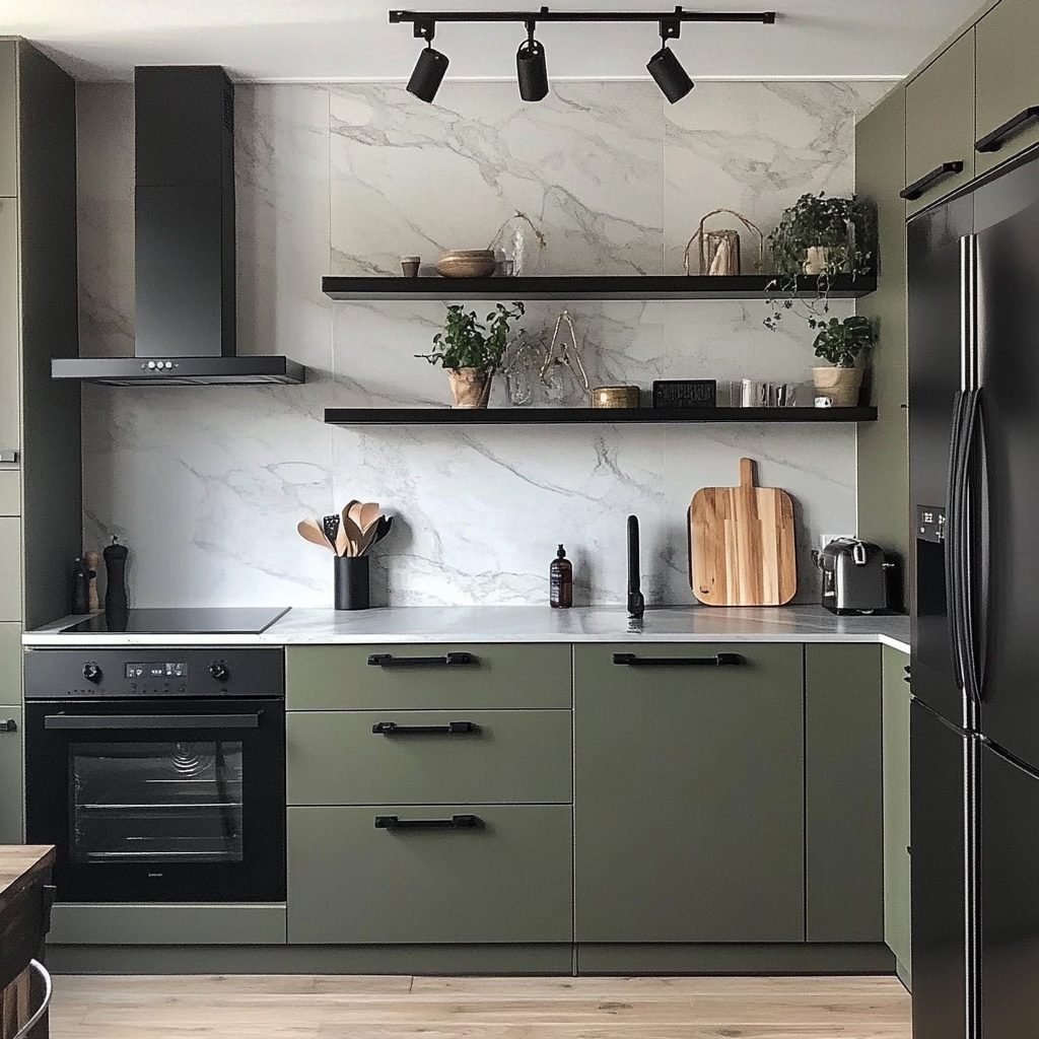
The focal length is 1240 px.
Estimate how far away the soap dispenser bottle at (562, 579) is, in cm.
384.0
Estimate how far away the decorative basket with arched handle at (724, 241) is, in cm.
377.5
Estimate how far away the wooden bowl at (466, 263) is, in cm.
371.5
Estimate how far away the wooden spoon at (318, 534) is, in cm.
387.9
